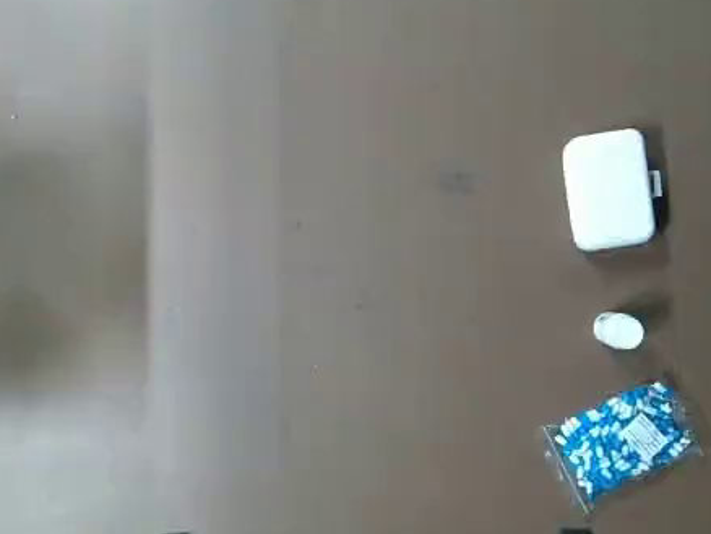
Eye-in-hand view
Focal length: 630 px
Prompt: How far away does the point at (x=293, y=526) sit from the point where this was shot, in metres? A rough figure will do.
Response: 0.63 metres

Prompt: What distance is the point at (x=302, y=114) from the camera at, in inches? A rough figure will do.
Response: 25 inches

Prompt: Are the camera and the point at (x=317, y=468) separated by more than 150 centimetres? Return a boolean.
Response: False

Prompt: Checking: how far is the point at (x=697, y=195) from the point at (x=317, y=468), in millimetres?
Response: 469 millimetres

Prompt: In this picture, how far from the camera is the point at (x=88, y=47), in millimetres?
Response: 656 millimetres

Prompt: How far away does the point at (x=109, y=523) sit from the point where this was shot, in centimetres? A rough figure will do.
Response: 65 centimetres

